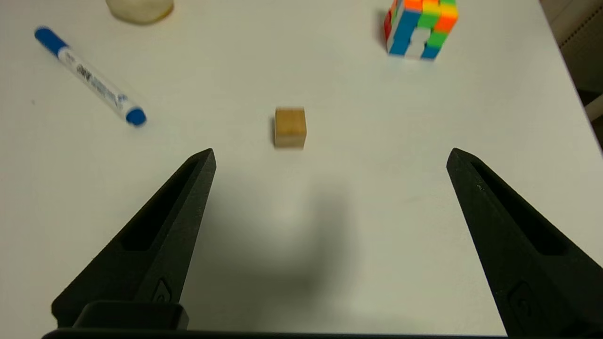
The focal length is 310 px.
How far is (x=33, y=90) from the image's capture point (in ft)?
0.874

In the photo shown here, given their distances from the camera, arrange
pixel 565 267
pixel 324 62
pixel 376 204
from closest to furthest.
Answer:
pixel 565 267 < pixel 376 204 < pixel 324 62

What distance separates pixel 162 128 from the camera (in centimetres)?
26.2

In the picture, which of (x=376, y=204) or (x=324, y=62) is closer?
(x=376, y=204)

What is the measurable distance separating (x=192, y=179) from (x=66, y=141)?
21.7 cm

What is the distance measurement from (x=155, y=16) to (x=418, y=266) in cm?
34.9

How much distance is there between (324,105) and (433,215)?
140 millimetres

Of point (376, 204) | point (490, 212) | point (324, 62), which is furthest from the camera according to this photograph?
point (324, 62)

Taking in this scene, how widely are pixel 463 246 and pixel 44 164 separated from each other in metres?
0.334

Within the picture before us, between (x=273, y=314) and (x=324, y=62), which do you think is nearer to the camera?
(x=273, y=314)

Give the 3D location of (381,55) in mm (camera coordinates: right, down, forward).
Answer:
(86, -129, 339)

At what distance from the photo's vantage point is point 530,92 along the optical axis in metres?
0.337

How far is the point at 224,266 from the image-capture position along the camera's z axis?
21.4 centimetres

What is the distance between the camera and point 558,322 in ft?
0.205

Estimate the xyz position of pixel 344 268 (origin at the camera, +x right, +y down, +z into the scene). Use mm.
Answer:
(29, 71, 223)

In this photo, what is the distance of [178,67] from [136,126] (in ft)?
0.251

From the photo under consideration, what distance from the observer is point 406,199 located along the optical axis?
25.6 cm

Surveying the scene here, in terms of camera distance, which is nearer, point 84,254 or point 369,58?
point 84,254

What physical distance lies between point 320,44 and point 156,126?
0.192m

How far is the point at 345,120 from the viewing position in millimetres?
289

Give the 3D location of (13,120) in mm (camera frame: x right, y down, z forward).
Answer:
(-239, -42, 250)

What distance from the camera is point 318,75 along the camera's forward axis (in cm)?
31.3

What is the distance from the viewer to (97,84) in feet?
0.849
